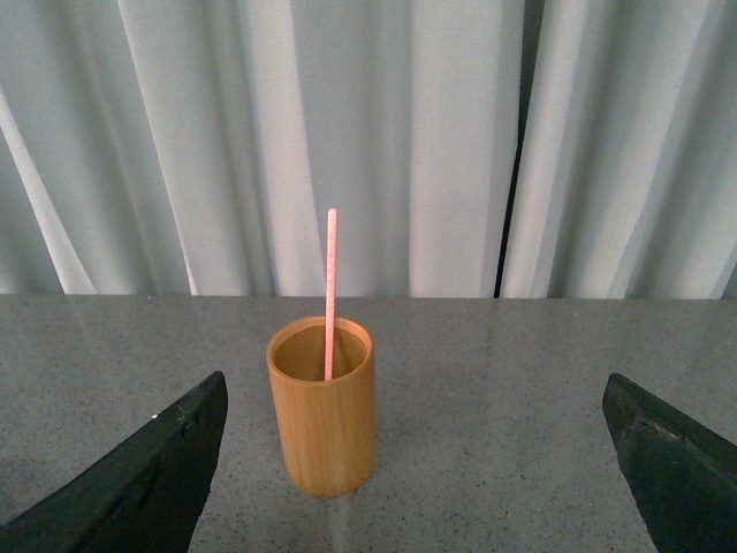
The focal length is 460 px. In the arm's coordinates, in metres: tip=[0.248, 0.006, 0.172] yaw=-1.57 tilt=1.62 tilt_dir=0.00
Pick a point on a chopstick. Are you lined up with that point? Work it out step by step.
Chopstick: pixel (332, 289)
Spot straight below the gripper: below the picture
Error right in the picture ≈ -0.041 m
Error up in the picture ≈ 0.247 m
Picture right, in the arm's axes = (cos(yaw), sin(yaw)) = (cos(-1.57), sin(-1.57)) = (0.001, -1.000)
Picture up, in the arm's axes = (-sin(yaw), cos(yaw)) = (1.000, 0.001)
Move = error right × picture right + error up × picture up = -0.041 × (0.001, -1.000) + 0.247 × (1.000, 0.001) = (0.247, 0.041) m
Goal = tip + move = (0.248, 0.006) + (0.247, 0.041) = (0.495, 0.047) m
Length of the move = √(0.247² + 0.041²) = 0.250 m
Lined up (within 0.02 m)? 0.250 ≥ 0.02, so no
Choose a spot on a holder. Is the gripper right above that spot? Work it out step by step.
Holder: pixel (324, 438)
Spot straight below the gripper: below the picture
Error right in the picture ≈ -0.048 m
Error up in the picture ≈ 0.170 m
Picture right, in the arm's axes = (cos(yaw), sin(yaw)) = (cos(-1.57), sin(-1.57)) = (0.001, -1.000)
Picture up, in the arm's axes = (-sin(yaw), cos(yaw)) = (1.000, 0.001)
Move = error right × picture right + error up × picture up = -0.048 × (0.001, -1.000) + 0.170 × (1.000, 0.001) = (0.170, 0.048) m
Goal = tip + move = (0.248, 0.006) + (0.170, 0.048) = (0.418, 0.054) m
Length of the move = √(0.170² + 0.048²) = 0.177 m
Lined up (within 0.02 m)? 0.177 ≥ 0.02, so no
